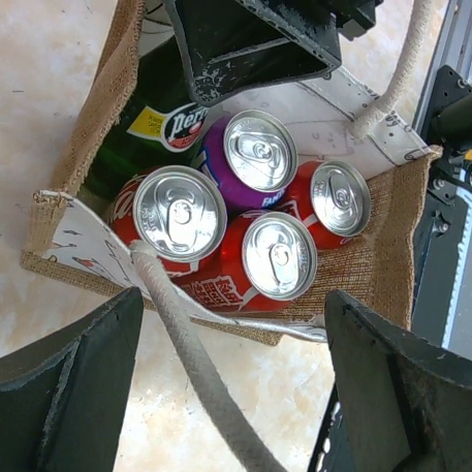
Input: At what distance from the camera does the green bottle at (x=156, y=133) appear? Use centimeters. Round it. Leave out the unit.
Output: 22
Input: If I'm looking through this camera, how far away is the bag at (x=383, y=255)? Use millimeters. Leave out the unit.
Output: 252
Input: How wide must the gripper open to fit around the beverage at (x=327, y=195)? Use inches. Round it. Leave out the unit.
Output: 2
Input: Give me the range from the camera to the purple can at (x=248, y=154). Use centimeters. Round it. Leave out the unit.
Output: 24
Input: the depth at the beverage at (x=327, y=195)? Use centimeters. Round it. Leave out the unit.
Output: 26
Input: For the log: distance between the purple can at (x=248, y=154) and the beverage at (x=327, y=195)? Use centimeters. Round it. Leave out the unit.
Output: 6
